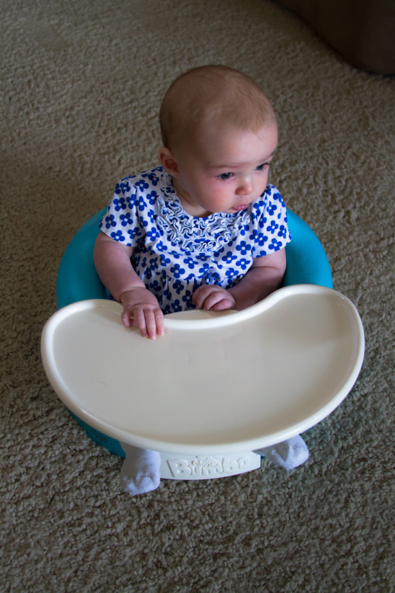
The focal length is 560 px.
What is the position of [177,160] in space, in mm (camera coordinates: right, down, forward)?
(-25, -171, 697)

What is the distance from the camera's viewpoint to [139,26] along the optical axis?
1.51 meters

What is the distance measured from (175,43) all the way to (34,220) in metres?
0.67

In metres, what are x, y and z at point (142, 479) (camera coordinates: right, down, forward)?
(-0.08, 0.25, 0.76)

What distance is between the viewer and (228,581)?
2.43ft

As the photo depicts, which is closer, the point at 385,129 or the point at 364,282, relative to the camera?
the point at 364,282

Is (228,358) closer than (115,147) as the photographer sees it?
Yes

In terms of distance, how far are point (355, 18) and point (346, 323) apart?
3.18 ft

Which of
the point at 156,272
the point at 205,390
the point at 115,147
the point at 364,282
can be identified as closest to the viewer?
the point at 205,390

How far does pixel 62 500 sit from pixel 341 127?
1011 mm

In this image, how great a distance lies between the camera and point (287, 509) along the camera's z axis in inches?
31.8

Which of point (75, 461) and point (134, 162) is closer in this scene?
point (75, 461)

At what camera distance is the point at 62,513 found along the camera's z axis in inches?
31.5

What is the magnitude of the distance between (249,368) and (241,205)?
208 mm

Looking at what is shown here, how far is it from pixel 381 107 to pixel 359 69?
0.50 ft

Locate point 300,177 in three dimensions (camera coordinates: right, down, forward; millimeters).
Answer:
(226, -262, 1220)

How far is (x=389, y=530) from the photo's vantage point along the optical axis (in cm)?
79

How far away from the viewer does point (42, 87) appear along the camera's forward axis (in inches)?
53.7

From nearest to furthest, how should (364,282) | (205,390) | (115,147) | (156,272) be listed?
(205,390)
(156,272)
(364,282)
(115,147)

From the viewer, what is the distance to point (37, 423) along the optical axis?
2.89ft

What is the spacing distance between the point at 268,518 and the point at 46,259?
62cm

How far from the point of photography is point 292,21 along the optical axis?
155 centimetres

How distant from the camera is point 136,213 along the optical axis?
80cm
